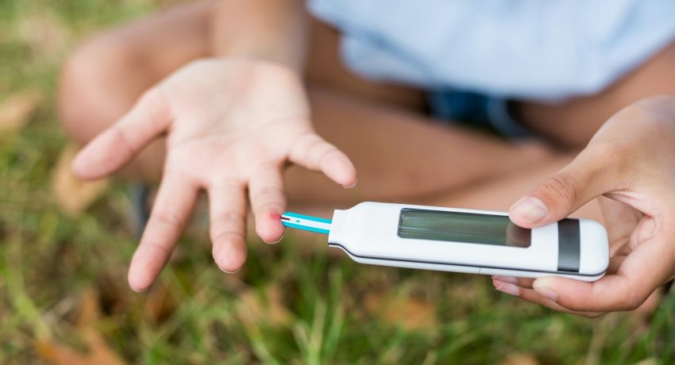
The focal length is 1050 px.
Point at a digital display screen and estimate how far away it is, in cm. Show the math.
Position in the image: (461, 227)
Edge pixels: (399, 220), (530, 235)
Span in the image = √((530 - 399)² + (235 - 220)²) = 132 px
True span ≈ 5.8 cm
Depth = focal length × true span / span in the image = 1050 × 5.8 / 132 = 46.1 cm
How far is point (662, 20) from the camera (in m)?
0.611
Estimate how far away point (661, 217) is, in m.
0.479
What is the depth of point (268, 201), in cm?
50.3
